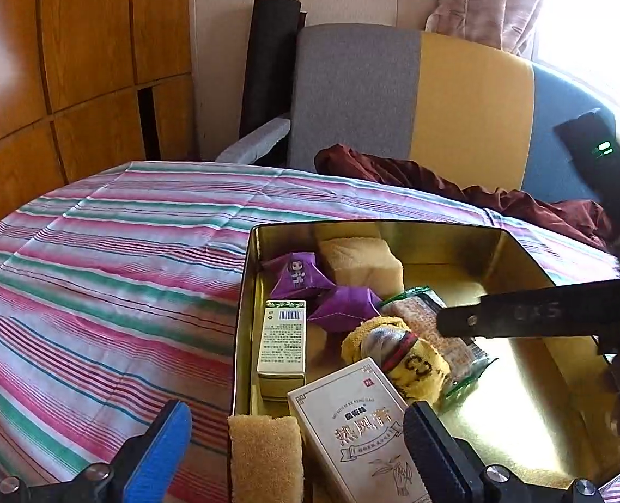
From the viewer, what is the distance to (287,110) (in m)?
1.07

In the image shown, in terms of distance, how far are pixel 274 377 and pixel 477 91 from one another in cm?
102.5

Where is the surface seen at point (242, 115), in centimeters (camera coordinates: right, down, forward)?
(-23.7, -50.5, 113.4)

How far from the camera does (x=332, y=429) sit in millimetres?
140

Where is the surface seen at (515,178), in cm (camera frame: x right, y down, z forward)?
(64.2, -25.9, 90.1)

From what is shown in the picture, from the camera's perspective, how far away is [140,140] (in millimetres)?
1000

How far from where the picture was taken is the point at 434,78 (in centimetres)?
87.1

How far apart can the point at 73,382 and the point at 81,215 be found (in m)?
0.35

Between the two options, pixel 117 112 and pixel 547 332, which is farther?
pixel 117 112

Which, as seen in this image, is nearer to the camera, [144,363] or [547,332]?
[547,332]

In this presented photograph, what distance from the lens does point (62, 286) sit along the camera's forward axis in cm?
30.4

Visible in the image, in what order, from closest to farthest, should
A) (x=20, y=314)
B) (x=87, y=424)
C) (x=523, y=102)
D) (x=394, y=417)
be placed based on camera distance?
(x=394, y=417) < (x=87, y=424) < (x=20, y=314) < (x=523, y=102)

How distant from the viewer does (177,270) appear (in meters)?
0.33

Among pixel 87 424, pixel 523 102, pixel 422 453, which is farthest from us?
pixel 523 102

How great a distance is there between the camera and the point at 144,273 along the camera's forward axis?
1.076 feet

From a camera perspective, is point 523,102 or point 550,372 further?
point 523,102

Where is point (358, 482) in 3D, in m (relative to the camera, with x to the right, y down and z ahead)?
(0.022, 0.097, 0.117)

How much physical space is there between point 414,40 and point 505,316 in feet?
3.43

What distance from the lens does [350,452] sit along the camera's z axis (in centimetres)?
12.9

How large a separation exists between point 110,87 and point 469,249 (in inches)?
40.46

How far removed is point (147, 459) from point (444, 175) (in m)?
1.05

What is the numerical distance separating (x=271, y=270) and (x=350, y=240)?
0.08m

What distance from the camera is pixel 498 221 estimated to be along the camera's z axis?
46.8 centimetres
